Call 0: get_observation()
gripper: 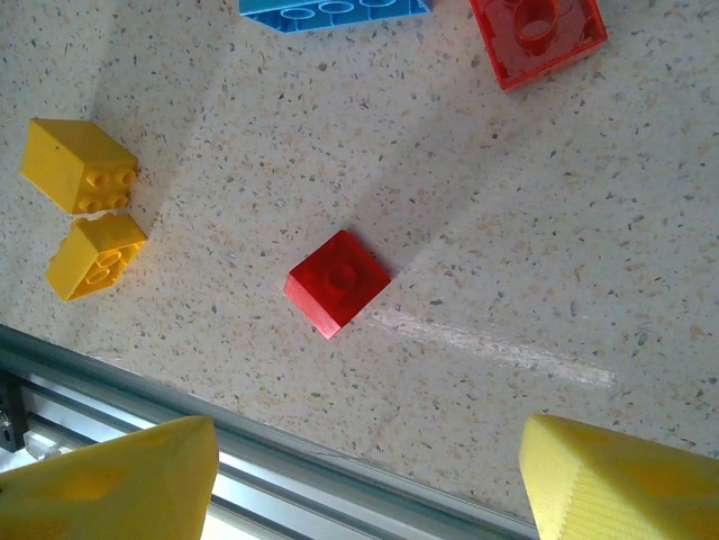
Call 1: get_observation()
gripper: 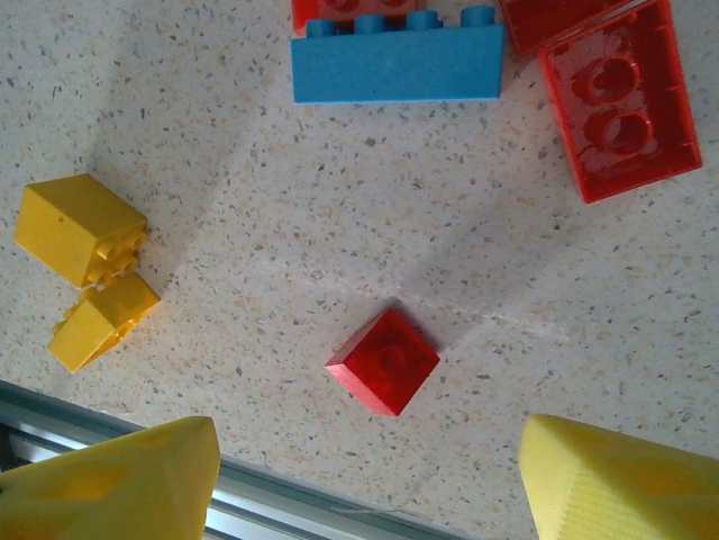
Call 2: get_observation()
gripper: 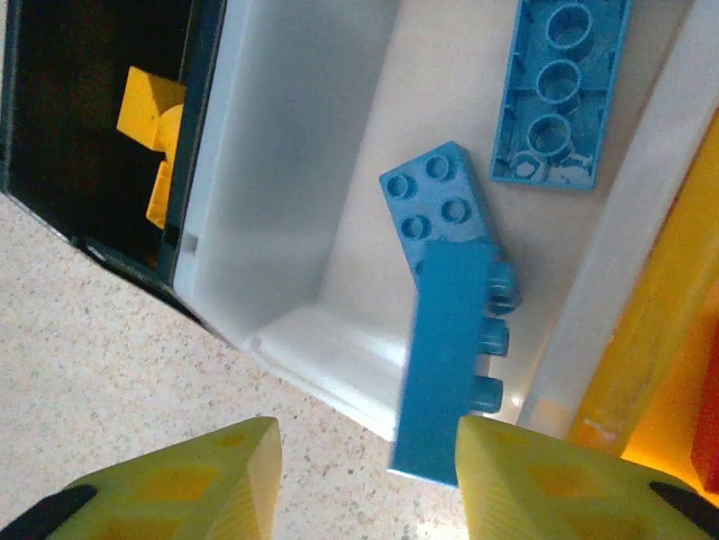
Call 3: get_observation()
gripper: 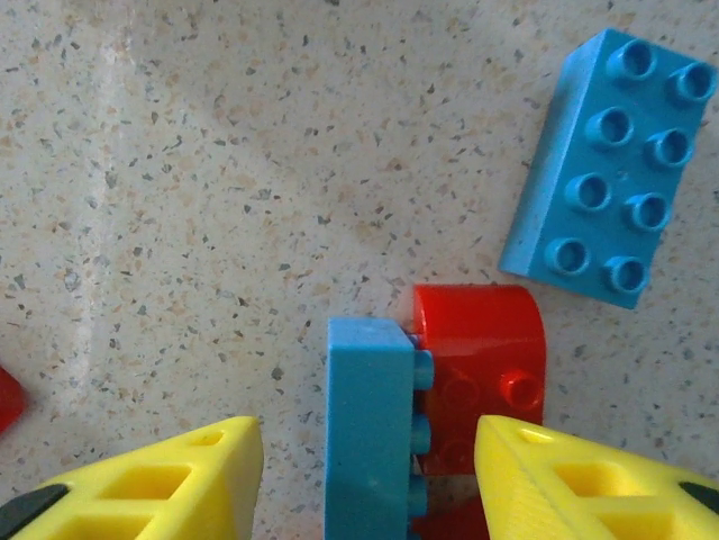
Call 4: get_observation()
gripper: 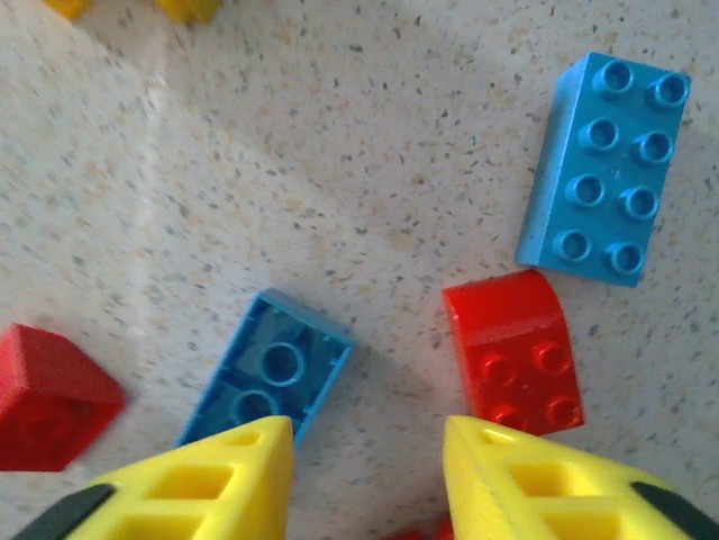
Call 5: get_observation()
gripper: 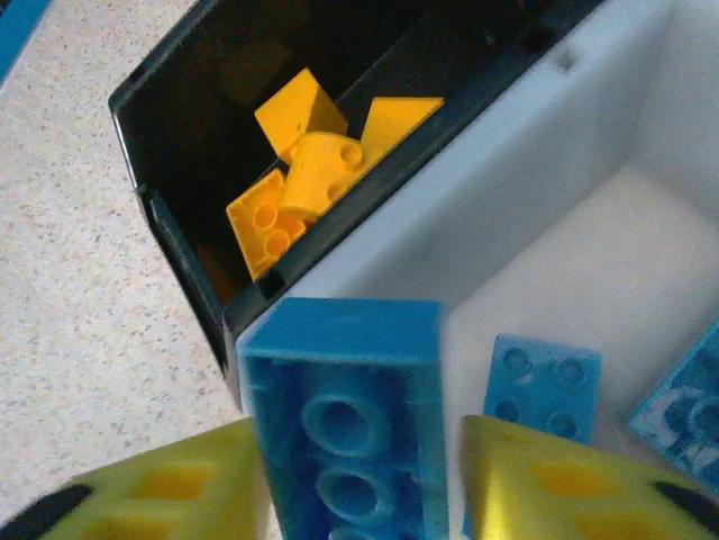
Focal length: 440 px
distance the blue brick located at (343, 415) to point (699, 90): 5 inches.
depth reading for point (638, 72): 4 inches.
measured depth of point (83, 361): 10 inches.
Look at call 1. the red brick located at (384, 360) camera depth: 7 inches.
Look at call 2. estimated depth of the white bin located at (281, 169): 6 inches.
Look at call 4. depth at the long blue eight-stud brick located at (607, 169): 5 inches.
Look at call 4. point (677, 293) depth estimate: 6 inches.
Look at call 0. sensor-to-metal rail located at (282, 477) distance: 10 inches.
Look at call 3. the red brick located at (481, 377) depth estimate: 4 inches.
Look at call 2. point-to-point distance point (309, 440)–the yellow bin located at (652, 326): 7 inches.
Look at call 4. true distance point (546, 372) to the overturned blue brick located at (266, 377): 3 inches.
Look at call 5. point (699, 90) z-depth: 4 inches.
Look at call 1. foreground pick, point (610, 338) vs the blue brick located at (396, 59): The blue brick located at (396, 59).
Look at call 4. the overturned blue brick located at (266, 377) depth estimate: 5 inches.
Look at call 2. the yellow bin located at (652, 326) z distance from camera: 3 inches.
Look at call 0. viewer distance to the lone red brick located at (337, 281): 7 inches.
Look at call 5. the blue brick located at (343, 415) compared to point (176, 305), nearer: The blue brick located at (343, 415).
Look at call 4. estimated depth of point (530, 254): 5 inches.
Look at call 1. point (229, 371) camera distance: 9 inches.
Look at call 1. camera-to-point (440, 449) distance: 8 inches.
